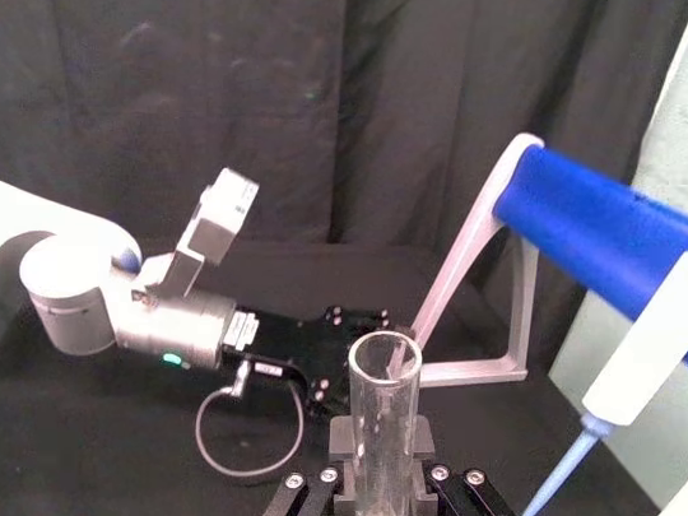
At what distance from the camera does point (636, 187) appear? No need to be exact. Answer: ~83 cm.
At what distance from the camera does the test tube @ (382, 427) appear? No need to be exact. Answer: ~13 cm.
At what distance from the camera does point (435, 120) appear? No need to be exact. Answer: ~79 cm.
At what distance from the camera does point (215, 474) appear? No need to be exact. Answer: ~41 cm.
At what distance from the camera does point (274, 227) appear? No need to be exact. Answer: ~84 cm.
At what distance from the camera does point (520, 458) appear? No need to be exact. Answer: ~48 cm.
